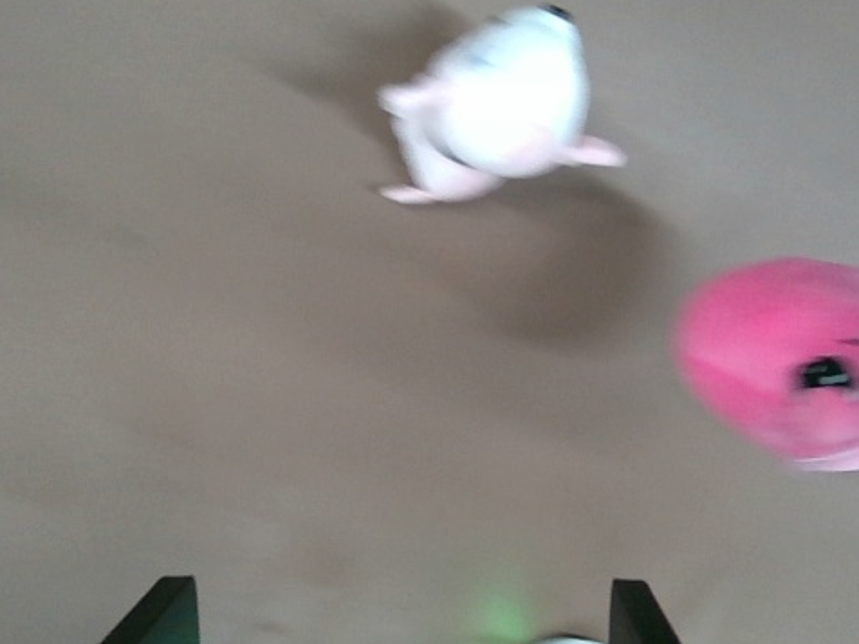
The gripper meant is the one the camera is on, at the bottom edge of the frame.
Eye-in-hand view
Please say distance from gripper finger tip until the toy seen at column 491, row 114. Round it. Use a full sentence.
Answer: The gap from the gripper tips to the toy seen at column 491, row 114 is around 14 inches.
